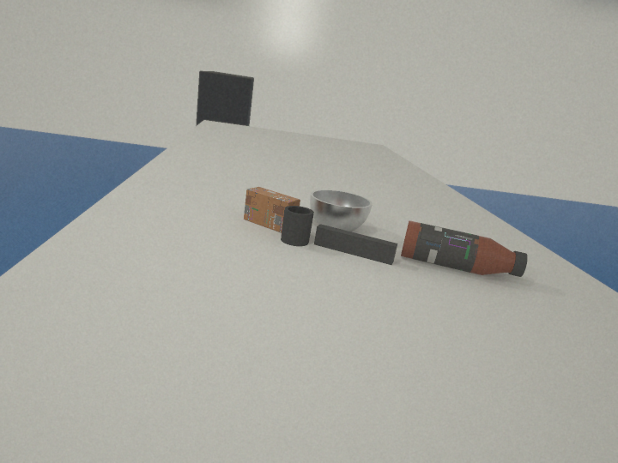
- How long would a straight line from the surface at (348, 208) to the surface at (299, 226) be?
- About 8.2 cm
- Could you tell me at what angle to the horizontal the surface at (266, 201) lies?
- About 89 deg
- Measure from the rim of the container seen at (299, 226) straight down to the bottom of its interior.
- About 3.3 cm
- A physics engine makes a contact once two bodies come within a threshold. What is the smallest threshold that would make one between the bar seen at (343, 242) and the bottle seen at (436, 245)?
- About 0.9 cm
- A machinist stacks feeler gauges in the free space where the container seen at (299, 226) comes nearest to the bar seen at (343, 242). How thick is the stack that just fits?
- About 0.7 cm
